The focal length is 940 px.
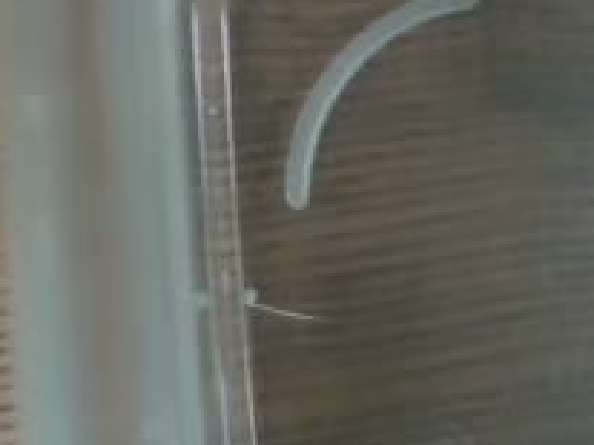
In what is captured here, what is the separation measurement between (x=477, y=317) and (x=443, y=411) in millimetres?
16

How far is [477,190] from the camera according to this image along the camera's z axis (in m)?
0.140

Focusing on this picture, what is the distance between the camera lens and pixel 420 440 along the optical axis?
14.8 centimetres

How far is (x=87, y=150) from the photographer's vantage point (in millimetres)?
131

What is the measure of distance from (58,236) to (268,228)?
0.098ft

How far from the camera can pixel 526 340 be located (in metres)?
0.146

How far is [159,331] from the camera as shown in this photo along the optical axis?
13.8cm

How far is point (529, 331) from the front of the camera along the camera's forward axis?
5.76 inches

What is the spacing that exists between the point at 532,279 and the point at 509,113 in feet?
0.086

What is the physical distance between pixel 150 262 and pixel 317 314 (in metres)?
0.026

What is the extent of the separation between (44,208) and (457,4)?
65 millimetres

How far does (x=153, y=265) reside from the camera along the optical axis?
13.6cm

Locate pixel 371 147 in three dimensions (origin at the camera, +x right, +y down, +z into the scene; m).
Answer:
(0.011, -0.011, 0.136)

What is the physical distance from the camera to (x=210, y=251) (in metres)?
0.136

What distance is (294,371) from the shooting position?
14.2 centimetres

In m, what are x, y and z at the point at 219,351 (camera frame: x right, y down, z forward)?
(-0.012, 0.020, 0.140)

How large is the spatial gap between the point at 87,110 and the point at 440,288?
58 mm

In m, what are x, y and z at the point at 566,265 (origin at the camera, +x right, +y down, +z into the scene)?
(0.042, 0.007, 0.145)
